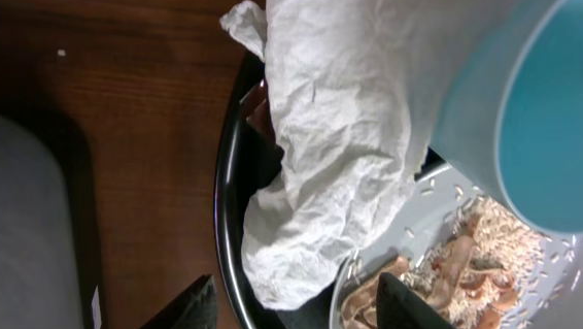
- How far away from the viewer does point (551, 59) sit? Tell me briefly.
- It's roughly 120 mm from the lens.
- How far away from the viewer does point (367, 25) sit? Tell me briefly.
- It's roughly 106 mm from the lens.
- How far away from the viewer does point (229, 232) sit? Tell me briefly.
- It's roughly 147 mm from the lens.
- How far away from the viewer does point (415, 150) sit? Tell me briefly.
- It's roughly 124 mm from the lens.
